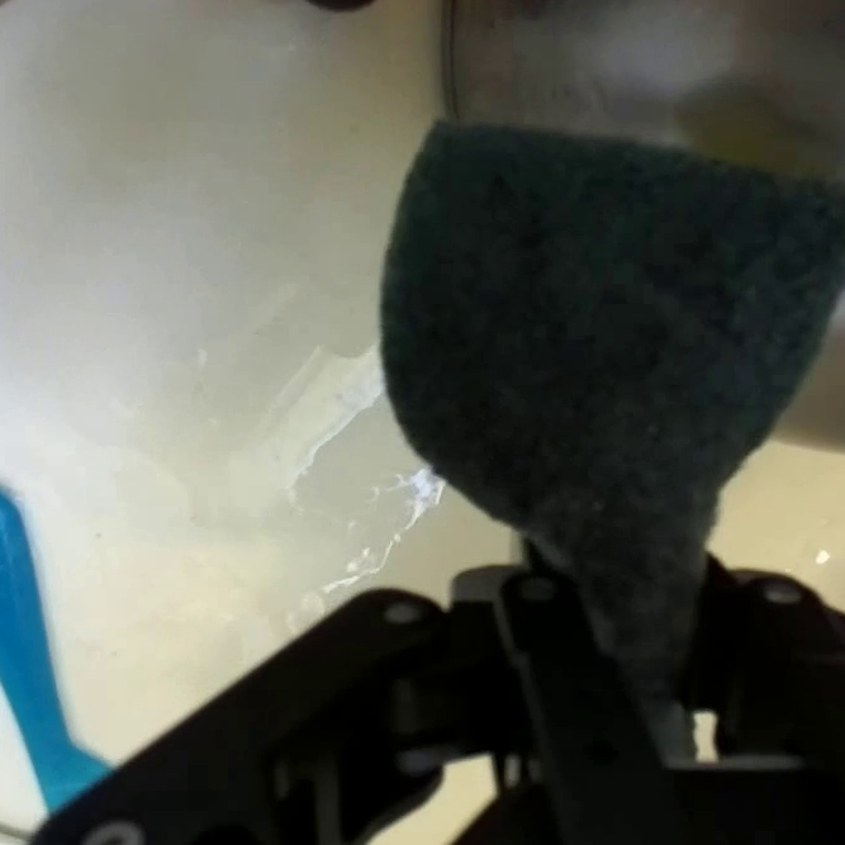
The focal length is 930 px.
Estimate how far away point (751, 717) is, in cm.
10.7
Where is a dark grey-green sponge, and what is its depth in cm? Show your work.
Location: (616, 276)
Edge pixels: (384, 280), (757, 445)
Size in the image = sqrt((757 - 384)^2 + (445 - 280)^2) = 408 px
True size ≈ 5.9 cm
Distance from the camera = focal length * true size / size in the image = 930 * 5.9 / 408 = 13.4 cm
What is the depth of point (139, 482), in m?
0.257
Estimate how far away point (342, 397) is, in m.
0.263
